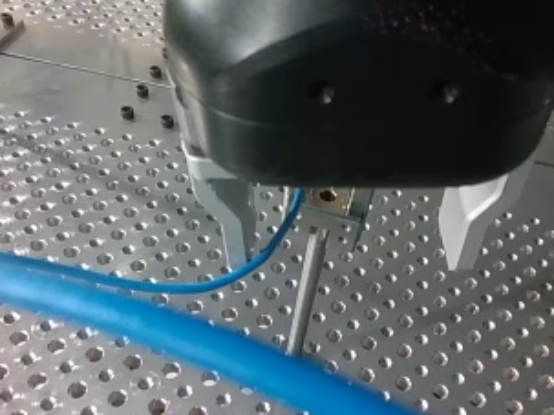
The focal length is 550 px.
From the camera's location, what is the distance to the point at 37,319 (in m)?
0.303

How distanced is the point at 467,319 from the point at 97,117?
0.977ft

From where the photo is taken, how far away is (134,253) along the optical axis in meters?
0.338

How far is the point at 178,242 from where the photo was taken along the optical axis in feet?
1.140

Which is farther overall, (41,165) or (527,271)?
(41,165)

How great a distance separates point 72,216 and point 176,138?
3.97 inches

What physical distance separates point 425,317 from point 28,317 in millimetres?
220

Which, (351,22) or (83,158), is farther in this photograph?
(83,158)

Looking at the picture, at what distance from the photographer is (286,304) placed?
0.322 metres

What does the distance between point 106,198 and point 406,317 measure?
205 millimetres

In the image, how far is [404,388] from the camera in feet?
0.960

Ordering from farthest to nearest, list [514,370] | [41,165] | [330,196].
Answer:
[41,165] > [514,370] > [330,196]

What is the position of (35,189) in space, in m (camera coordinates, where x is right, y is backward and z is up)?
(-0.155, -0.369, 0.012)

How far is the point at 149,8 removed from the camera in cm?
54.9

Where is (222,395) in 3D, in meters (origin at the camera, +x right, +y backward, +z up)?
(-0.028, -0.280, -0.095)

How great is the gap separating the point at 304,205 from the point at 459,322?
16.7cm

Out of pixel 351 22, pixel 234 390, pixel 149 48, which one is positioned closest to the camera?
pixel 351 22

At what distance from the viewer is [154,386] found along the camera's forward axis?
0.280m

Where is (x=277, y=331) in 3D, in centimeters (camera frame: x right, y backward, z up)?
(0.0, -30.8, -6.9)

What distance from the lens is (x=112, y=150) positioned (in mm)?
402

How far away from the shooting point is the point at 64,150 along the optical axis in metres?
0.397

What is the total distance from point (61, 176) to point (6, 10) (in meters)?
0.234

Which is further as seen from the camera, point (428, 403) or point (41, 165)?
point (41, 165)
